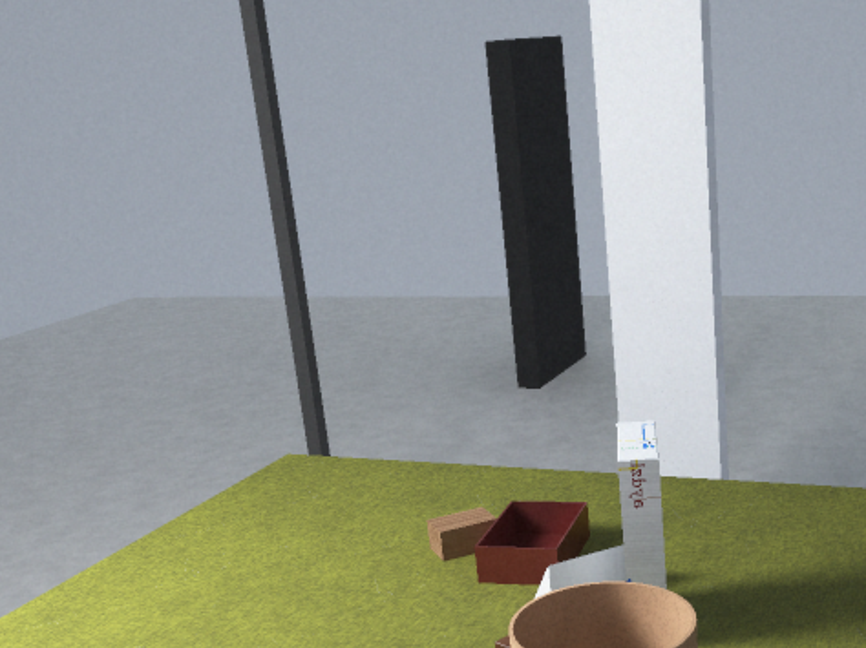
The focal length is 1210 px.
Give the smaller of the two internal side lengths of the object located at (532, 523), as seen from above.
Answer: ~8 centimetres
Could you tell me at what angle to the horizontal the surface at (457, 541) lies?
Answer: ~90 degrees
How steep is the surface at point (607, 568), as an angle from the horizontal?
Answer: ~90 degrees
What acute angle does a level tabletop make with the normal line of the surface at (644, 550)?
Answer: ~0 degrees
